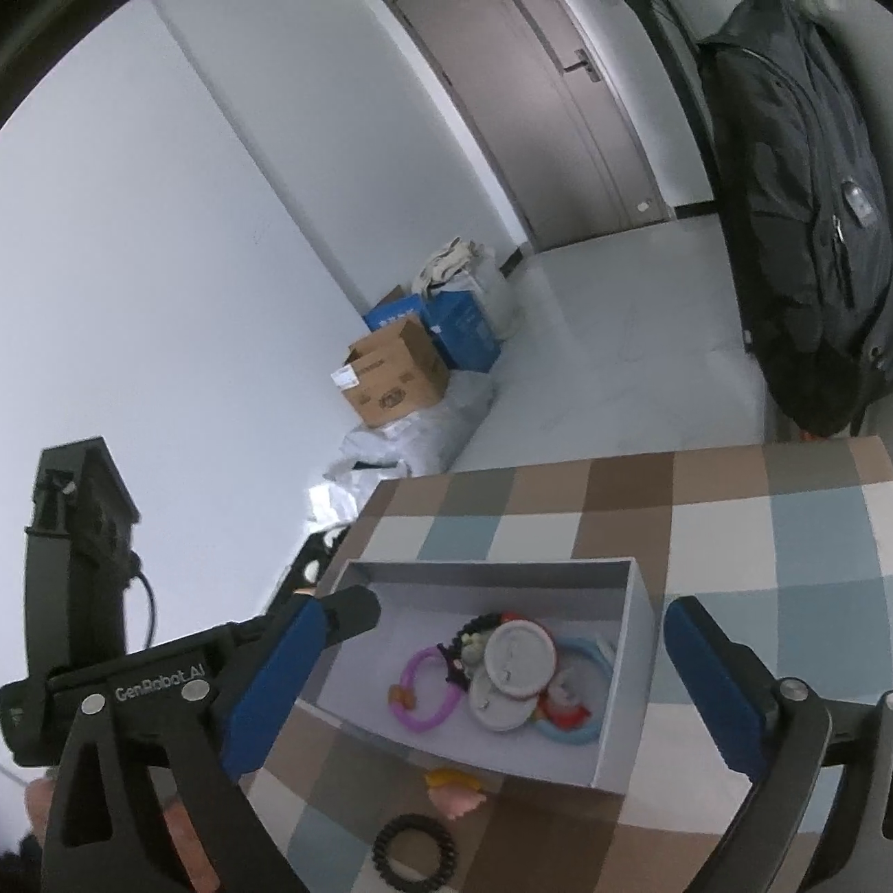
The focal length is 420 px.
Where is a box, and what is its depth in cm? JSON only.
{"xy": [391, 373], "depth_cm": 111.8}
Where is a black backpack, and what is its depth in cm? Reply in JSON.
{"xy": [804, 206], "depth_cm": 21.5}
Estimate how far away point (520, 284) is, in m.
2.04
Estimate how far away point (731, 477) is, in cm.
24.5
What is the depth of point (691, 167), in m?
1.61
